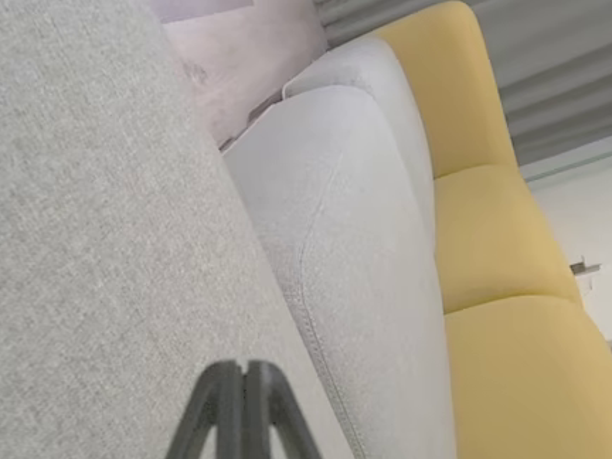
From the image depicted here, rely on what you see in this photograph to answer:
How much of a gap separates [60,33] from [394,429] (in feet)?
1.84

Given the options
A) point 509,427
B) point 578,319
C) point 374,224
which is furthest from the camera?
point 578,319

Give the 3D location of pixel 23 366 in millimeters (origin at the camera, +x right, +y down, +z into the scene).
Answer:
(-72, 35, 169)

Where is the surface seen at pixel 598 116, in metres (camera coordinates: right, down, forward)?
(1.434, -0.542, 3.675)

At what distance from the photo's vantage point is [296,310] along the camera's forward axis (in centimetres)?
62.5

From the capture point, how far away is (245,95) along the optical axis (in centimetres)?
190.4

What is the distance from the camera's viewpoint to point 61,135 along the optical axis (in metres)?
0.22

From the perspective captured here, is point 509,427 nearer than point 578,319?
Yes

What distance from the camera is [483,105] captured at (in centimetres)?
283.3

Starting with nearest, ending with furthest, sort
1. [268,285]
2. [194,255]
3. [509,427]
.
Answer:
[194,255], [268,285], [509,427]

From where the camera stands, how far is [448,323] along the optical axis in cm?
171.0

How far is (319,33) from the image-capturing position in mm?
3447

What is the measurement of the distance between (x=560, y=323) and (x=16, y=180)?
1522mm

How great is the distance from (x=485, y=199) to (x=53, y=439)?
2387 mm

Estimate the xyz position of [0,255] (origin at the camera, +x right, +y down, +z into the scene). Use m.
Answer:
(-0.080, 0.006, 0.175)

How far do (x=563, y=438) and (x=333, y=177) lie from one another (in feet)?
2.07

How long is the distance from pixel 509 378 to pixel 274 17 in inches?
65.07

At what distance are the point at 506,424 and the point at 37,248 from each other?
1.20 meters

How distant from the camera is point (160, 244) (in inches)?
10.35

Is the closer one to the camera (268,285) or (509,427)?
(268,285)

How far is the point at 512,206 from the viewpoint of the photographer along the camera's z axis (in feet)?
7.53

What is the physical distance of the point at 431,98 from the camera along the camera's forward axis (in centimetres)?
284.1

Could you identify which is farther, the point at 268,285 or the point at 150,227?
the point at 268,285
